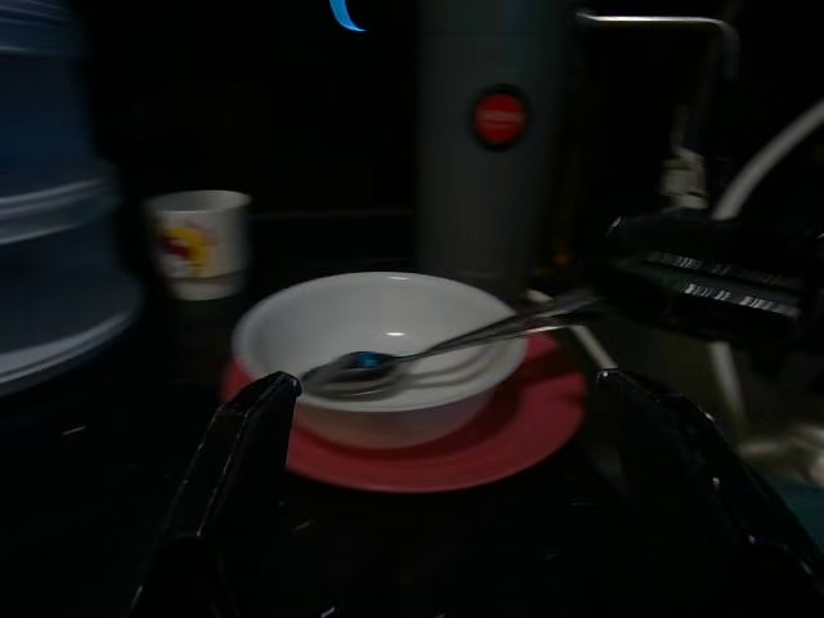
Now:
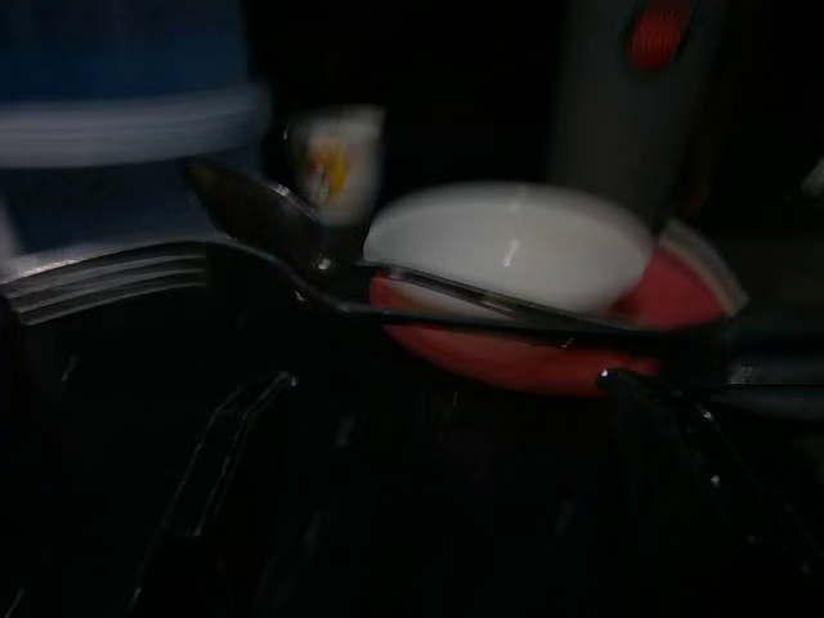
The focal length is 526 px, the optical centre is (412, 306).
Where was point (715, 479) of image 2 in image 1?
on the gripper
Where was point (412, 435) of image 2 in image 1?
[269, 564]
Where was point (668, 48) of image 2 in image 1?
[516, 121]
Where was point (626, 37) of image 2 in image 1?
[476, 112]
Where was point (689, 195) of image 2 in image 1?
[556, 249]
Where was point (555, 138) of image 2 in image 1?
[423, 205]
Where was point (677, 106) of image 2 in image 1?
[532, 172]
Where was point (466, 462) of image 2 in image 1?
[328, 590]
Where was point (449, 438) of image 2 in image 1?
[311, 561]
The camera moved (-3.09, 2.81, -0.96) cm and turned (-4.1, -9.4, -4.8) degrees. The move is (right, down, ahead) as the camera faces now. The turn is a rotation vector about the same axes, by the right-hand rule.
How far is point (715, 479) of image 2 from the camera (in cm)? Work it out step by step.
Match in image 1: it moves with the camera, so can't triangulate
Depth ≈ 7.1 cm
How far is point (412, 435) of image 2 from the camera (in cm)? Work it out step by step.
Match in image 1: (269, 564)
Lens distortion: small
With the camera's turn undone = (269, 564) rotated by (4.1, 9.4, 4.8) degrees = (343, 503)
Parallax in x = 343 - 412 = -69 px
Pixels from centre = 343 - 412 = -69 px
Depth = (focal length * move right - pixels from centre * move ahead) / parallax = (526 * (-3.09) - (-69) * (-0.96)) / (-69) = (-1625.34 - 66.24) / (-69) = -1691.58 / (-69) = 24.5 cm
